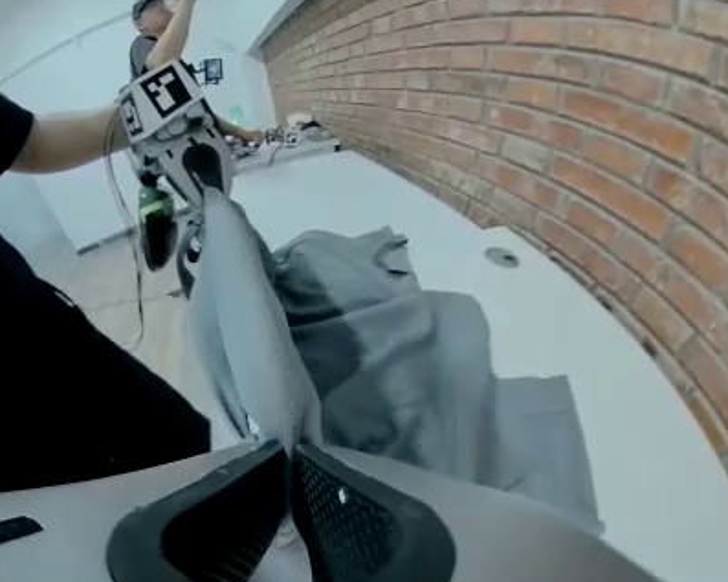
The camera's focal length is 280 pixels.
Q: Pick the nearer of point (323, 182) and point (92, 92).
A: point (323, 182)
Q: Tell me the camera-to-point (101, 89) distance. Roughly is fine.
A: 139 cm
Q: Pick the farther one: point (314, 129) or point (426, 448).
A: point (314, 129)
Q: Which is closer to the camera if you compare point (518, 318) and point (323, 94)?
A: point (518, 318)
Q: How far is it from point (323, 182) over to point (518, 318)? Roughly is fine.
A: 69 cm
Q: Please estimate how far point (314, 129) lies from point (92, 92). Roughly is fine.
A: 217 cm
